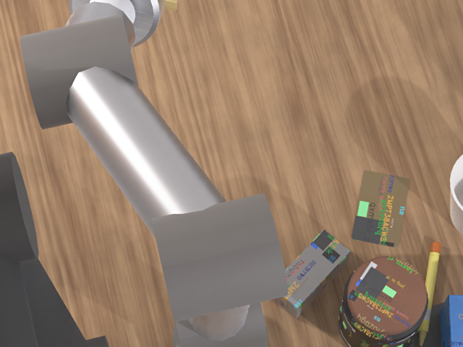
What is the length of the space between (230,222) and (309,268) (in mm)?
498

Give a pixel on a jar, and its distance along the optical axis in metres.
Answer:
(383,304), 1.325 metres

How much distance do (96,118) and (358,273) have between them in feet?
1.38

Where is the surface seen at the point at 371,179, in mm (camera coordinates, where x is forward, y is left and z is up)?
(1504, -162, -7)

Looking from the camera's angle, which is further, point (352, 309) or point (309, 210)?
point (309, 210)

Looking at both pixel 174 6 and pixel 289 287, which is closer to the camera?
pixel 174 6

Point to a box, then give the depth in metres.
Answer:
(313, 272), 1.420 metres

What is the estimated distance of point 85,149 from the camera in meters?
1.53

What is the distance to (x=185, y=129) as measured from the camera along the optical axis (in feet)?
5.03

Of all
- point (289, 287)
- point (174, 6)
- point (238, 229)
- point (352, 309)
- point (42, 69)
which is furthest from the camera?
point (289, 287)

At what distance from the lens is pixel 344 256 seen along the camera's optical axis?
1426 mm

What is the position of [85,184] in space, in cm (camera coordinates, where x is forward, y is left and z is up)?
(151.0, 17.1, -1.3)

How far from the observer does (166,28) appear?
1.58m

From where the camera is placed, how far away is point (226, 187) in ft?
4.94

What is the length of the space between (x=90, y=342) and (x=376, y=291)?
298 mm

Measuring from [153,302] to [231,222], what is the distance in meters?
0.54

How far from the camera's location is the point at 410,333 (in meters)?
1.34

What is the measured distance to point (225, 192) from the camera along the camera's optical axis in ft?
4.93

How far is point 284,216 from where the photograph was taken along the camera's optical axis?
1491mm
